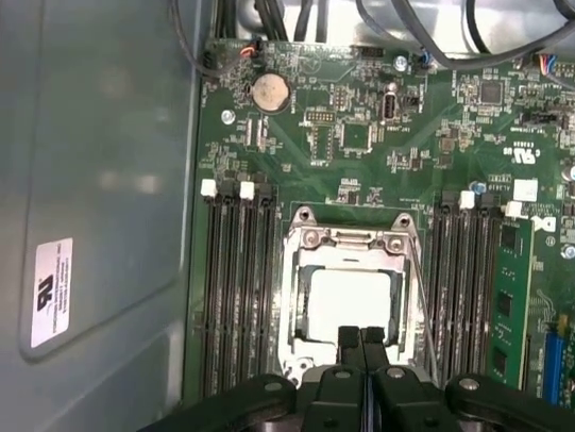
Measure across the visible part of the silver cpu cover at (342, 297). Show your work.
True size ≈ 7.6 cm
Edges: (280, 294), (417, 302)
Apparent size = √((417 - 280)² + (302 - 294)²) = 137 px
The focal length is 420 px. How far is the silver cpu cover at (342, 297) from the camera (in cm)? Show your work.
Distance from the camera = focal length × true size / apparent size = 420 × 7.6 / 137 = 23.3 cm
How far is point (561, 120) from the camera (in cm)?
23.4
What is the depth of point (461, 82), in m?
0.23
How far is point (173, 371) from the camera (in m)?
0.23
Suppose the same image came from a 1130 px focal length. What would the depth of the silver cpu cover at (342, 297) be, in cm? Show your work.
Distance from the camera = focal length × true size / apparent size = 1130 × 7.6 / 137 = 62.7 cm
